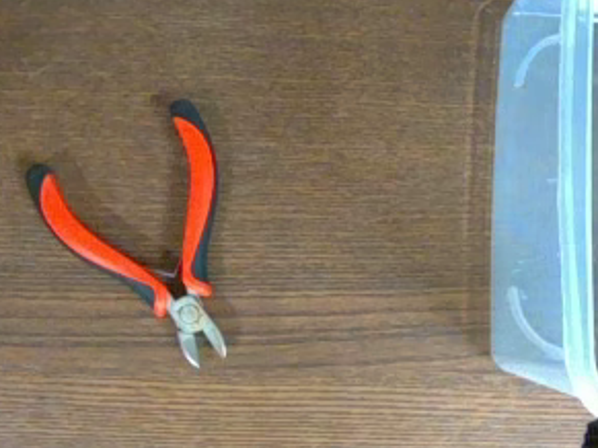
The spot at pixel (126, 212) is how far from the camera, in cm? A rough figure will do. 28
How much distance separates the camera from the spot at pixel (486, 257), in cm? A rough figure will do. 29
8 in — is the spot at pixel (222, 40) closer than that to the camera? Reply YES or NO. NO
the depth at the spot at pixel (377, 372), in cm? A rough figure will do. 28
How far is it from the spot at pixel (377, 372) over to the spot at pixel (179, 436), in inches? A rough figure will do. 3
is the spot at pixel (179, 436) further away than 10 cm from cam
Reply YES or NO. YES
